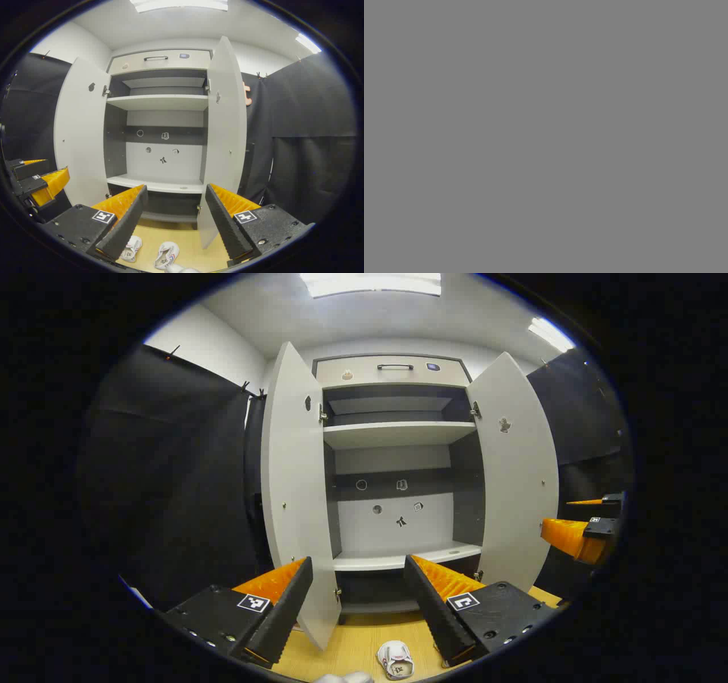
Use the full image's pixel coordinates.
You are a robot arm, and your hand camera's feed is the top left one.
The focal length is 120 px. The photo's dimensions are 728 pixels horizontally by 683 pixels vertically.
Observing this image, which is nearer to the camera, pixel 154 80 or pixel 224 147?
pixel 224 147

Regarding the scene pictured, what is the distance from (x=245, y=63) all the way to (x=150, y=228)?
6.189 ft

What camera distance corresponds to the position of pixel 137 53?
0.463 meters

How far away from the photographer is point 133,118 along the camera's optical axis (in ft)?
2.437

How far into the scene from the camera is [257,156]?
37.36 inches

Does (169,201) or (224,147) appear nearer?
(224,147)

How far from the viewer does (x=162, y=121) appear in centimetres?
74.0

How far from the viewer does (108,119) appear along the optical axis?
1.727ft

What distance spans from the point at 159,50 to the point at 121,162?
77.0cm

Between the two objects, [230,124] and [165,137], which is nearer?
[230,124]

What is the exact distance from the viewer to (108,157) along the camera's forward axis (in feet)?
1.714

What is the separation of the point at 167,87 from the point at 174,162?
1.836ft

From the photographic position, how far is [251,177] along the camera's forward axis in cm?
94.9

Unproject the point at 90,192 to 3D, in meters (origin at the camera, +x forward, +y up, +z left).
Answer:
(0.339, -0.262, 0.377)

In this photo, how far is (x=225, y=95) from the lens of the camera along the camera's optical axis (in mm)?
278

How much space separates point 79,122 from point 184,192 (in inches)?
21.09

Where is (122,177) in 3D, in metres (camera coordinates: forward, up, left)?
(0.606, -0.267, 0.343)
